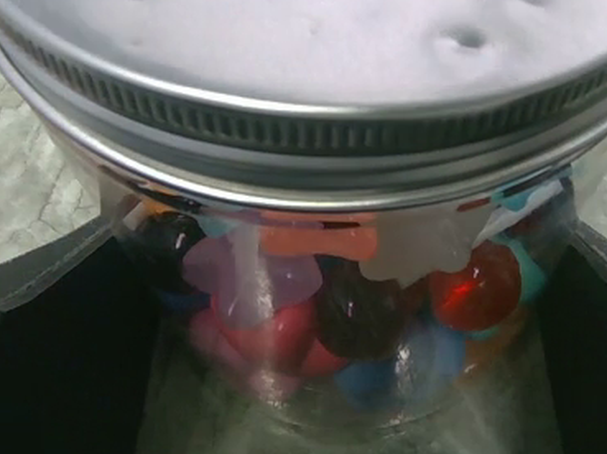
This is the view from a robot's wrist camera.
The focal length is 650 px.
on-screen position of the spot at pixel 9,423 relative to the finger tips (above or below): below
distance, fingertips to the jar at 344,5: 9.9 cm
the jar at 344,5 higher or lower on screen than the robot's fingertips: higher
